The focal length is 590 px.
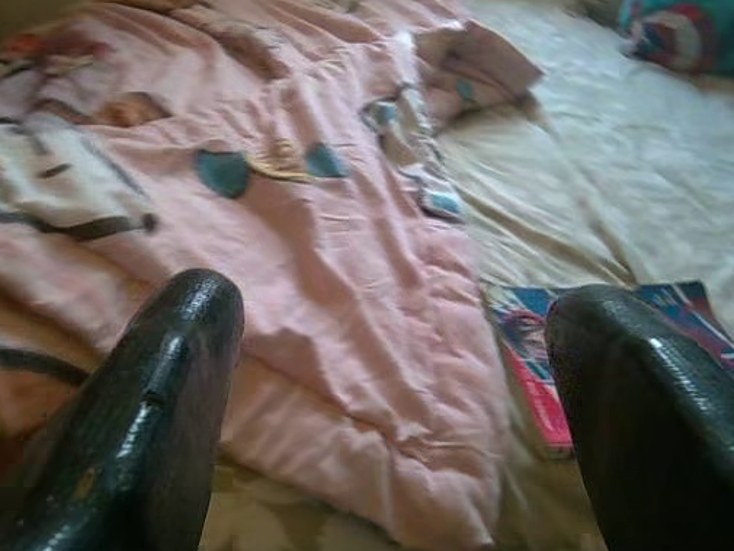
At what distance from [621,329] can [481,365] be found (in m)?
0.32

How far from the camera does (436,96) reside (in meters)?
0.72

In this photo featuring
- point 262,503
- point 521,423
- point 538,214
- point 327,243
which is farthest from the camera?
point 538,214

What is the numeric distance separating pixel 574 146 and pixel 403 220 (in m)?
0.38

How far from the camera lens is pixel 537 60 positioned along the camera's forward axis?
1025 mm

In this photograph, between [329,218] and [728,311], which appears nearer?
[329,218]

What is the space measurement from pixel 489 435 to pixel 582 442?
0.28 meters

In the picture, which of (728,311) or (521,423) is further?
(728,311)

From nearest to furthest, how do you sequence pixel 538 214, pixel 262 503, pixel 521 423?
pixel 262 503, pixel 521 423, pixel 538 214

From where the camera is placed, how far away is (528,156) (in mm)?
717

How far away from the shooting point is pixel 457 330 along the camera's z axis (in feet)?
1.35

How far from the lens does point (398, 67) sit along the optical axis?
64.7 centimetres

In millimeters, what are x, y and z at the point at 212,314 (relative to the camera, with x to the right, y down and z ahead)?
(-23, 6, 87)

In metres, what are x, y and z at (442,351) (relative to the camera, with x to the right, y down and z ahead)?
(0.051, 0.051, 0.398)

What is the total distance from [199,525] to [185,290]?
0.112 ft

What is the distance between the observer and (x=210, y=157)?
45.6 centimetres

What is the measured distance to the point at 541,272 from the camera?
1.729ft

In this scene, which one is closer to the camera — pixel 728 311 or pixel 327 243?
pixel 327 243

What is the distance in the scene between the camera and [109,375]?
66 millimetres

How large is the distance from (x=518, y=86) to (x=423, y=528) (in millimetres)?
671

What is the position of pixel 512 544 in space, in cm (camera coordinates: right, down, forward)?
(8.7, 16.2, 35.3)

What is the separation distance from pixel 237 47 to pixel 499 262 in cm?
44.7

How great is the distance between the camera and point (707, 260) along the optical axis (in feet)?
1.98
